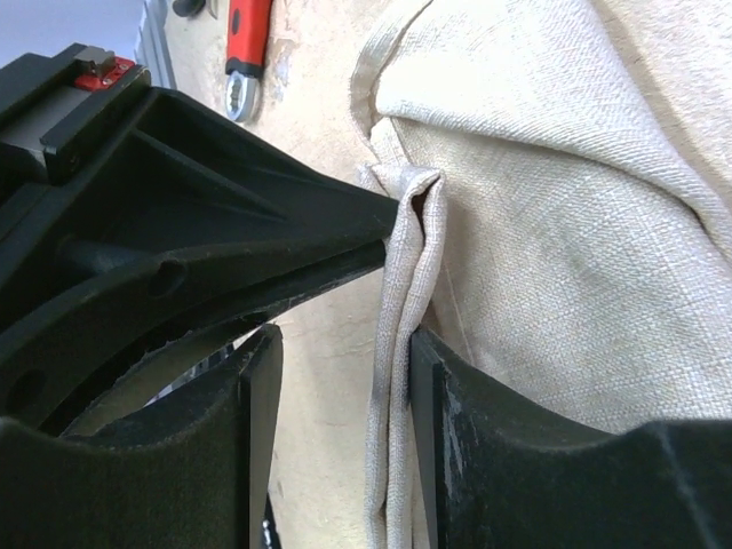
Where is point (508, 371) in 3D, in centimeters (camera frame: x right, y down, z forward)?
(4.4, 3.0, 15.6)

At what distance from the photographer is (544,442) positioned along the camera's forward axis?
64 millimetres

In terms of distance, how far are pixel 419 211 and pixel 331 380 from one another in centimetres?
12.1

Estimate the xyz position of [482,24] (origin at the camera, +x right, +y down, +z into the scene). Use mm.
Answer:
(32, -69, 140)

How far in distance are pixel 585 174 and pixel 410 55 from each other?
6.8cm

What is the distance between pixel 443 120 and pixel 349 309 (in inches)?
4.15

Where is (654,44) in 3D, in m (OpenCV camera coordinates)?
(0.070, -0.056, 0.123)

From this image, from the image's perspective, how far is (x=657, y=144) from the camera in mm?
111

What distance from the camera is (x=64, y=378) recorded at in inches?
3.37

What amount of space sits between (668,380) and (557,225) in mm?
46

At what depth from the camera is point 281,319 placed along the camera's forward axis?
0.28 metres

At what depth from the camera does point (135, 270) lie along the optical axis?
0.09 meters

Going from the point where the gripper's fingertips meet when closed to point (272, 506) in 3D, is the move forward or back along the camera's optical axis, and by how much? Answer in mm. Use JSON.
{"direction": "forward", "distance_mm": 146}

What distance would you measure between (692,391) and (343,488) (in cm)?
16.7

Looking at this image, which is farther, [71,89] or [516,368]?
[516,368]

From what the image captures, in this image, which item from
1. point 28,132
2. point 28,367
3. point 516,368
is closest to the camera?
point 28,367

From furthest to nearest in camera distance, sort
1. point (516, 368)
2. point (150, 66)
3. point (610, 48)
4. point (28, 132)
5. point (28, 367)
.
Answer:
point (150, 66) → point (516, 368) → point (610, 48) → point (28, 132) → point (28, 367)

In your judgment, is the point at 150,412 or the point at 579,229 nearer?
the point at 150,412

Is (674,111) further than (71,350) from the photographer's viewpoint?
Yes

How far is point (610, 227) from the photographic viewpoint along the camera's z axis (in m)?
0.12

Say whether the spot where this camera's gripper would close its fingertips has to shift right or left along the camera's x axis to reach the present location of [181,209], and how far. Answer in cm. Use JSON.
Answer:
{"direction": "left", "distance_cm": 4.1}

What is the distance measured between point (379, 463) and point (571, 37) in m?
0.13

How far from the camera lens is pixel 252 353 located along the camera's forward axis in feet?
0.37

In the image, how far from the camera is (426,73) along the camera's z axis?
152 mm

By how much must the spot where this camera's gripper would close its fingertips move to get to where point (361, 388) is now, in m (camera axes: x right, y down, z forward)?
(0.005, 0.033, 0.071)

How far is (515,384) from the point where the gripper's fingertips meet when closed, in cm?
5.5

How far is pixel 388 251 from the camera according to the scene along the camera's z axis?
0.15 metres
